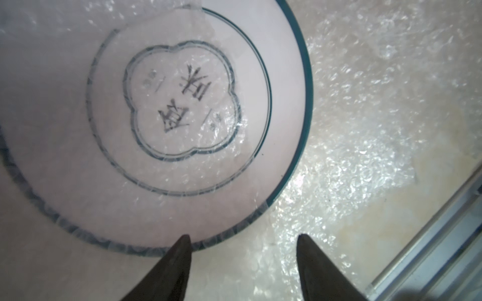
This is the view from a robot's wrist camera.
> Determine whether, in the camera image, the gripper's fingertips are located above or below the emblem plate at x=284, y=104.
below
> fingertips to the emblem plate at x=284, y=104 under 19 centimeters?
yes
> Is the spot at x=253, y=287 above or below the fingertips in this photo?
below
